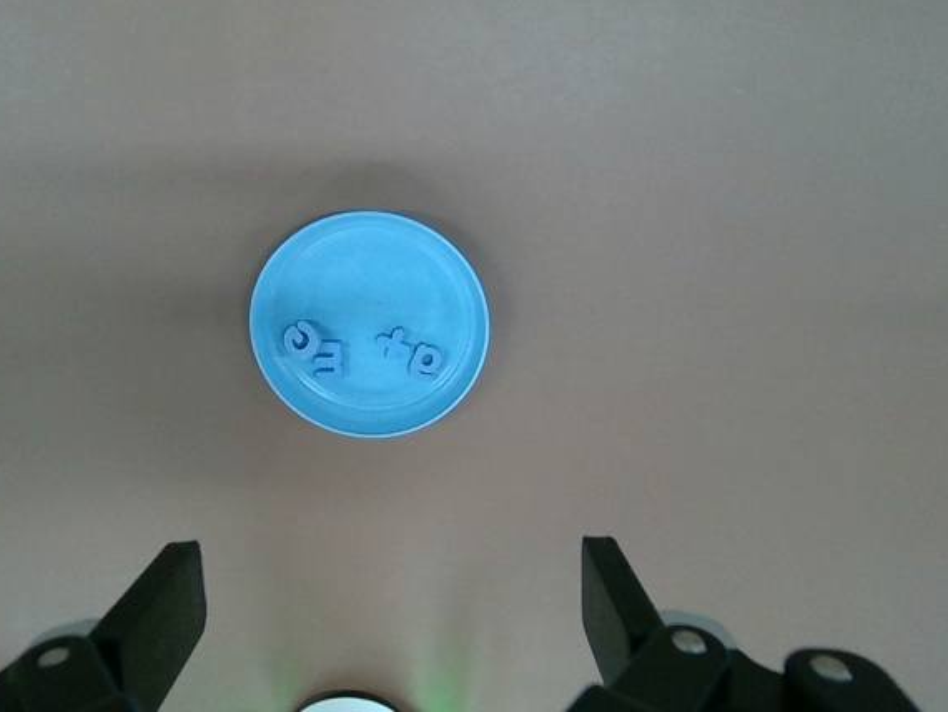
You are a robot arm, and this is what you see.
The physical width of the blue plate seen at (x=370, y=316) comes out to twenty centimetres.
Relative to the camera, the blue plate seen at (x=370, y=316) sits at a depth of fifty-five centimetres.
